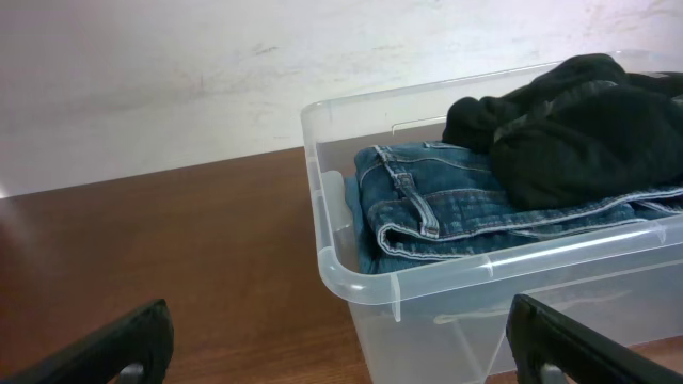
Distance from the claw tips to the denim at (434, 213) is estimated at 0.154 metres.
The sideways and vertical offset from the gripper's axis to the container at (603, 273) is 0.148 metres right and 0.054 metres down.
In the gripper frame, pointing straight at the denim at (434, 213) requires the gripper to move down.
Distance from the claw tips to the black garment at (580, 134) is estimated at 0.219 metres.
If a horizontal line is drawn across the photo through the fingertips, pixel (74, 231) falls above it.
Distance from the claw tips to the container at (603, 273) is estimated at 0.179 metres.
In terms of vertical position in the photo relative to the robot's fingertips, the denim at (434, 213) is further up.
